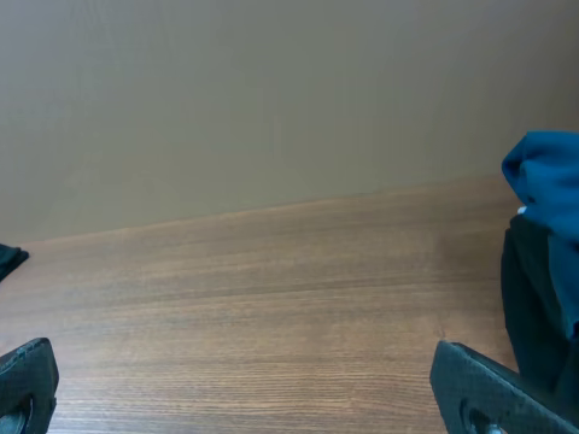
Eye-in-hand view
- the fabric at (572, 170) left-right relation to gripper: right
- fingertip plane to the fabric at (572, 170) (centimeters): 20
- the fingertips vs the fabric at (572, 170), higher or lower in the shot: lower
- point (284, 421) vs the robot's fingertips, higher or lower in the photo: lower
